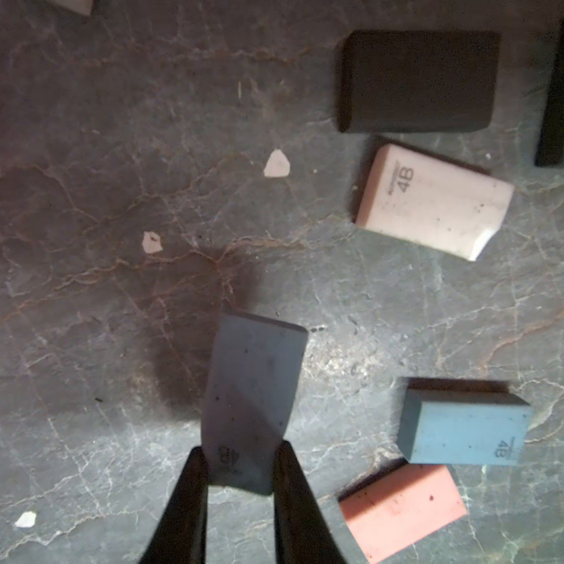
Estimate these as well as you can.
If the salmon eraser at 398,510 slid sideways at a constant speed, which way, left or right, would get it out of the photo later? left
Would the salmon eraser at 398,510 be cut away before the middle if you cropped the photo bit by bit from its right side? yes
